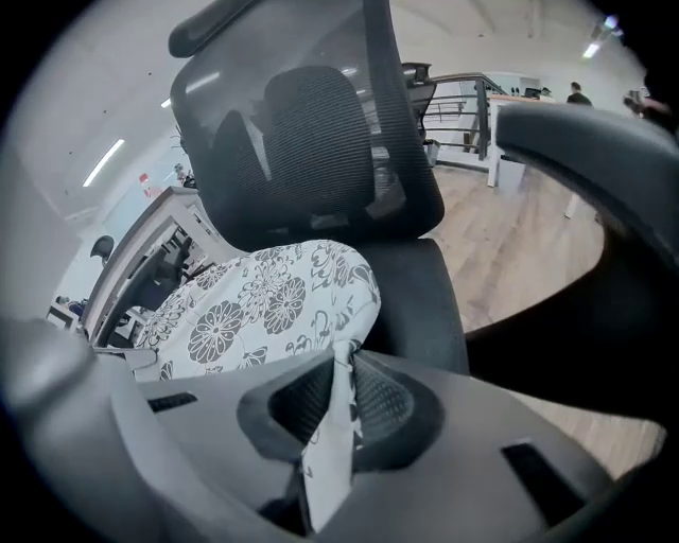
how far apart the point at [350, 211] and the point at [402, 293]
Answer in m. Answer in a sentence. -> The 3D distance between the point at [350, 211] and the point at [402, 293] comes to 0.139 m.
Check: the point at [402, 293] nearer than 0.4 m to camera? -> Yes
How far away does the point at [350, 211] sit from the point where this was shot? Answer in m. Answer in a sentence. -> Looking through the camera, the point at [350, 211] is about 0.231 m away.
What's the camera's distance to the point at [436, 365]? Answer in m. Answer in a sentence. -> Along the camera's viewing axis, the point at [436, 365] is 0.123 m out.
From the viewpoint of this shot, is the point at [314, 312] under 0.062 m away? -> No
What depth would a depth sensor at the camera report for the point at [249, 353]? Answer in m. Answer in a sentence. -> The distance from the camera to the point at [249, 353] is 0.156 m.
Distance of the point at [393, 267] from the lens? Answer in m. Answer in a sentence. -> Relative to the camera, the point at [393, 267] sits at a depth of 0.213 m.
